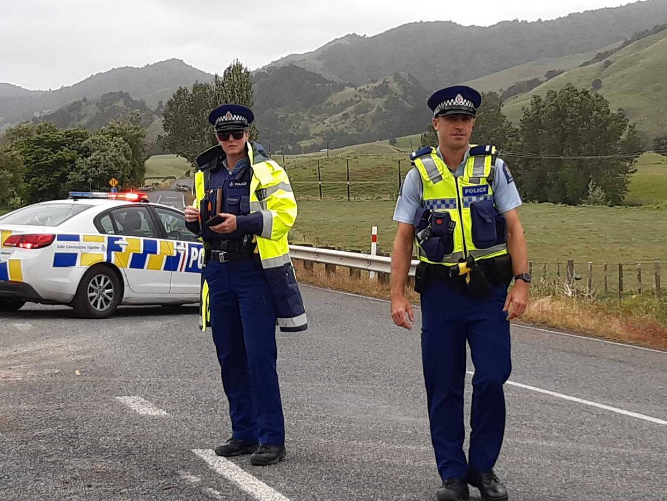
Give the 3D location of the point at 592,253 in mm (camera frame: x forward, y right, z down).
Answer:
(41996, 11357, 142)

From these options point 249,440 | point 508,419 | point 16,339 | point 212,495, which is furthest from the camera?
point 16,339

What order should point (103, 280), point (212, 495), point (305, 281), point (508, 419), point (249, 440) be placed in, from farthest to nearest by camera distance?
point (305, 281) → point (103, 280) → point (508, 419) → point (249, 440) → point (212, 495)

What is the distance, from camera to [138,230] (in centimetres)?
1201

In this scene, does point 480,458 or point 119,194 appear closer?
point 480,458

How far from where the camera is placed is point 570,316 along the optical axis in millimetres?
13486

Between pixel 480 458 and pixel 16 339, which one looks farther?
pixel 16 339

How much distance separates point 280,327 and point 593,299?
11204 millimetres

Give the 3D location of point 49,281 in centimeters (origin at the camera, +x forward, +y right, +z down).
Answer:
(1104, -330, 36)

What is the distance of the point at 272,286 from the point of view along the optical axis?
527cm

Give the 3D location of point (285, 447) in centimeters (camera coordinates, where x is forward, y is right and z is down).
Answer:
(544, -28, 112)

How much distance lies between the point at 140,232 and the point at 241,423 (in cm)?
699

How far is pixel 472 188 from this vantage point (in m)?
4.57

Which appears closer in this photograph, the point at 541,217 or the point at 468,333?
the point at 468,333

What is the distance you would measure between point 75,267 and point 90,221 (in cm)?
64

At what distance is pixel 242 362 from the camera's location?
5.46m

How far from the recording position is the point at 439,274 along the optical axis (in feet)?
15.0

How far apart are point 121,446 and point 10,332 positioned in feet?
17.4

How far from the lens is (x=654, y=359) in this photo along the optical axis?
10298 mm

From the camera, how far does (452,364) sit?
464cm

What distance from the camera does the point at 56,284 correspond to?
1108 centimetres

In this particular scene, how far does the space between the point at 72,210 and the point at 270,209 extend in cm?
701

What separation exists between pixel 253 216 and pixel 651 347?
782 centimetres
